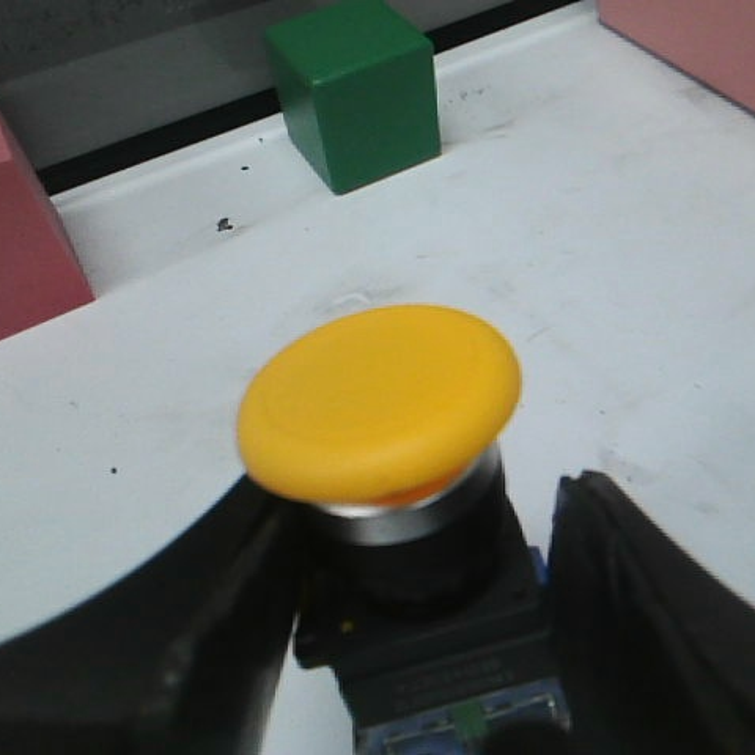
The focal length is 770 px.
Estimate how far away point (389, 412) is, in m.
0.100
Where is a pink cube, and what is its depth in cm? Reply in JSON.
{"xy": [10, 274], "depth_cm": 24.9}
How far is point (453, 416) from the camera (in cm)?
9.9
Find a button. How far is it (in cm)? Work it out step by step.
Position in the image: (381, 405)
Edges: (241, 405), (515, 405)
Size in the image = 515 - 241 = 274 px
Actual size ≈ 3.7 cm
Distance = focal length · actual size / size in the image = 770 · 3.7 / 274 = 10.4 cm
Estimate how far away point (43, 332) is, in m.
0.263
